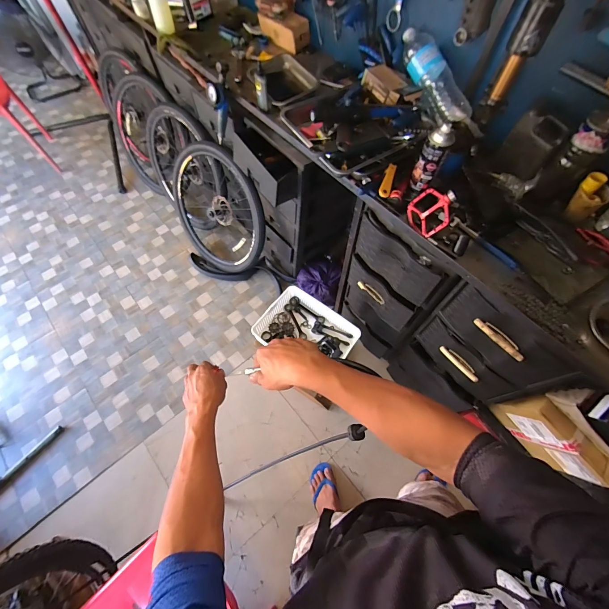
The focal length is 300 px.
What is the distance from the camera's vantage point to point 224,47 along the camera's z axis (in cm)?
122.0

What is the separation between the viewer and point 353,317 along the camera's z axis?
144.5 cm

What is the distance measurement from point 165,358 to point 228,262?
603mm

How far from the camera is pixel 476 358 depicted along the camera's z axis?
0.92 metres

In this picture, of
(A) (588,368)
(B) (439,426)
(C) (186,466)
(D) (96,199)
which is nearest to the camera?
(B) (439,426)

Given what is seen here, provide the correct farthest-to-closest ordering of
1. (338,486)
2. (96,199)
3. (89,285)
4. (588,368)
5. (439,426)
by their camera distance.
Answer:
(96,199), (89,285), (338,486), (588,368), (439,426)

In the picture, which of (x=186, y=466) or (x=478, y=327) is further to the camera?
(x=478, y=327)

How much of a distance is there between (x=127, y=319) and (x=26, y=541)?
988 mm

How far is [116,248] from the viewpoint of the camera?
6.045ft

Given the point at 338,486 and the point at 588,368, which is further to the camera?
the point at 338,486

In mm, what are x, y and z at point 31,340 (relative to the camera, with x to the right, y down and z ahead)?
(-1427, 191, 1577)

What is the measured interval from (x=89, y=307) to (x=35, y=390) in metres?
0.47

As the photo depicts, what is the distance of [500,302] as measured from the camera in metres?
0.72

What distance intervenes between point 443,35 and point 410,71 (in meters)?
0.11

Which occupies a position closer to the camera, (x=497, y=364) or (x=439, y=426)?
(x=439, y=426)

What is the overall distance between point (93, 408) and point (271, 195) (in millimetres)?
1292

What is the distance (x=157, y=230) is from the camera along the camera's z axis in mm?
1915

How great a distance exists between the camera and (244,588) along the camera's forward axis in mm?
1136

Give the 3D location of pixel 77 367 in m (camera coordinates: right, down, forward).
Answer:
(-1.145, 0.319, 1.522)

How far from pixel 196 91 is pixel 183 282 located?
93.9cm

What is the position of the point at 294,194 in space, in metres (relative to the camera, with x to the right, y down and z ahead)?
(-0.039, -0.429, 1.180)

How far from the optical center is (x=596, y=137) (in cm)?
65.7

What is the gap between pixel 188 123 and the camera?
1447 millimetres
